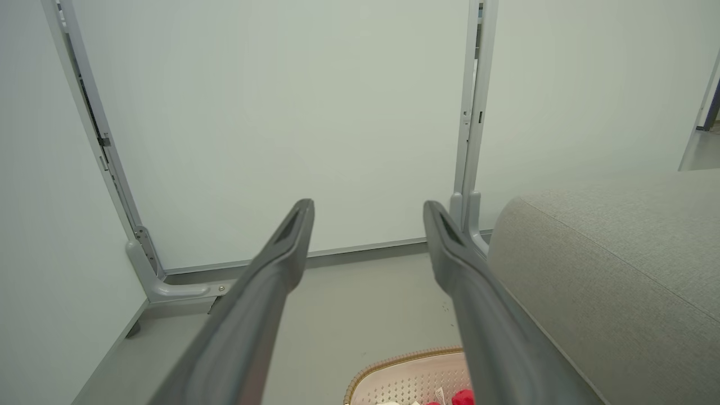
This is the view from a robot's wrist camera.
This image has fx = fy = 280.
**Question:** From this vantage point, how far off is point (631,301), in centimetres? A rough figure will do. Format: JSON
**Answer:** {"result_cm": 39}

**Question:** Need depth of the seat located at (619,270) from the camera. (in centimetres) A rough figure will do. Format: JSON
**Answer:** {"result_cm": 42}

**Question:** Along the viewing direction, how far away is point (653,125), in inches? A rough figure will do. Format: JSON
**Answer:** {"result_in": 38}

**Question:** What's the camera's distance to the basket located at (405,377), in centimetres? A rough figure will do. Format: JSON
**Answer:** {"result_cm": 48}

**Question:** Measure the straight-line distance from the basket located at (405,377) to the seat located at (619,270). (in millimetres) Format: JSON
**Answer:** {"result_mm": 391}

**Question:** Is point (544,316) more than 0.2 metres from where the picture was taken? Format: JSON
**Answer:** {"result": true}

